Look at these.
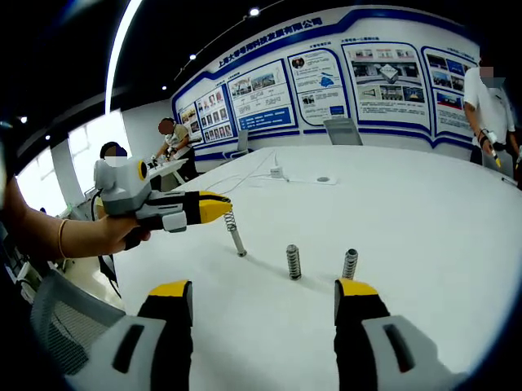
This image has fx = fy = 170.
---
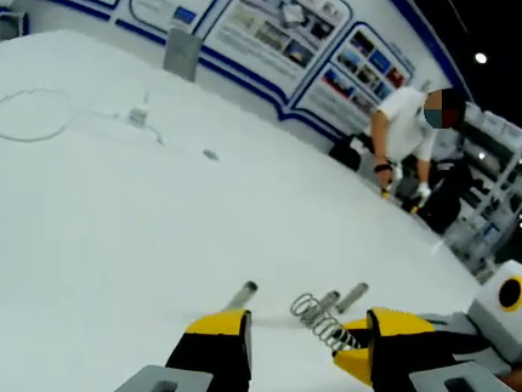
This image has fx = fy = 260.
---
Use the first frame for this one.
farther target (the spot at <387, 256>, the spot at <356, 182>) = the spot at <356, 182>
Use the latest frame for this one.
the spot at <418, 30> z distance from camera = 193.5 cm
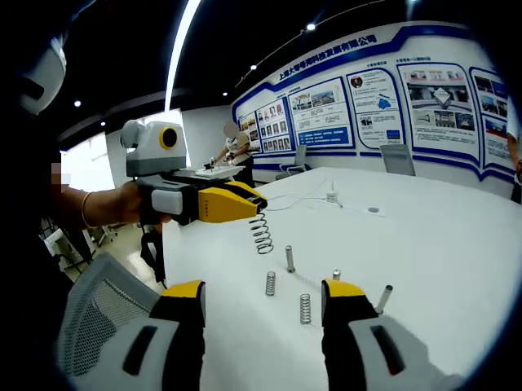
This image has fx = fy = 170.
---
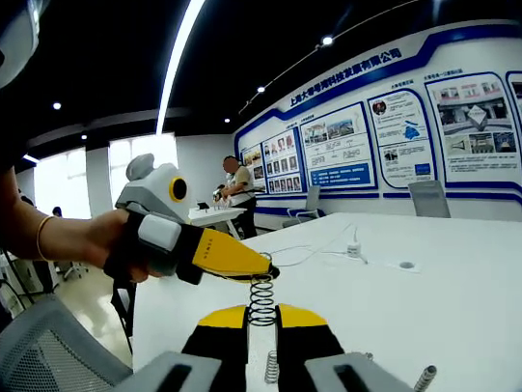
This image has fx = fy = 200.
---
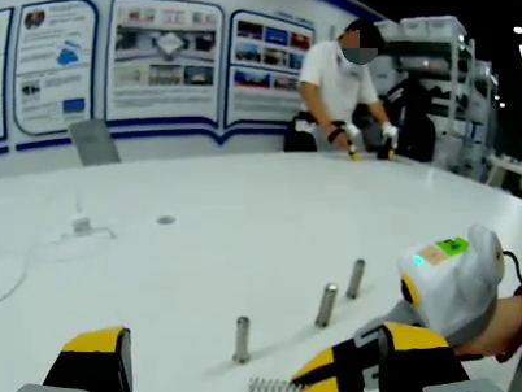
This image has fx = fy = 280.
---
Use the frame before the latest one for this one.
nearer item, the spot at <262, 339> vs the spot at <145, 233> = the spot at <145, 233>
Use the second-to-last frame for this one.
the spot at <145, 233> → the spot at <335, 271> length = 46.7 cm
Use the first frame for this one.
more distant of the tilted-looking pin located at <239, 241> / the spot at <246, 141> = the spot at <246, 141>
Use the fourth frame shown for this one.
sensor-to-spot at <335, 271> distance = 46.9 cm
